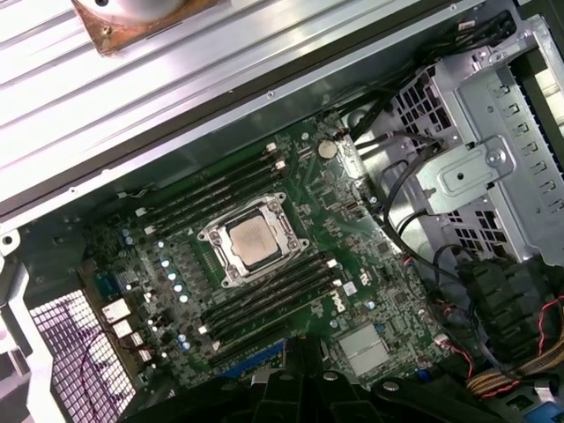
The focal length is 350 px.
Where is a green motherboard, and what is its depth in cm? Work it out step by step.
Pixel: (261, 250)
Endpoints: (137, 347), (384, 235)
Apparent size = √((384 - 137)² + (347 - 235)²) = 271 px
Real size ≈ 28.4 cm
Depth = focal length × real size / apparent size = 350 × 28.4 / 271 = 36.7 cm
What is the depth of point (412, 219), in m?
0.391
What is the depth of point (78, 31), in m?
0.384
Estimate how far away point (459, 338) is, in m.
0.377
